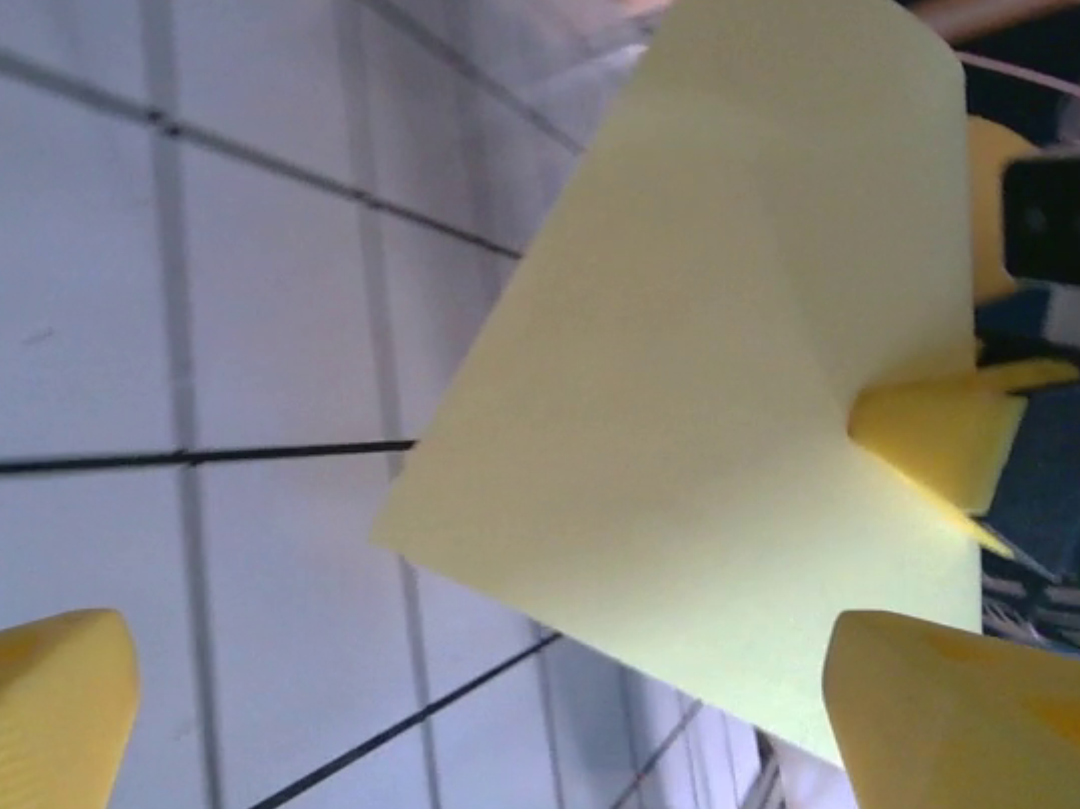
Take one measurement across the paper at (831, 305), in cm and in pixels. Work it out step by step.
Actual size: about 18.4 cm
Opposite edges: (623, 663), (963, 80)
Apparent size = sqrt((963 - 623)^2 + (663 - 80)^2) = 675 px
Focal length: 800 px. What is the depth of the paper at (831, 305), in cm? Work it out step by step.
Depth = focal length * actual size / apparent size = 800 * 18.4 / 675 = 21.8 cm
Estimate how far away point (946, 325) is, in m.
0.224
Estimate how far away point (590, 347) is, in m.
0.217
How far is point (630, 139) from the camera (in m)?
0.208
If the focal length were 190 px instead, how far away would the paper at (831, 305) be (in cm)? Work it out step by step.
Depth = focal length * actual size / apparent size = 190 * 18.4 / 675 = 5.2 cm
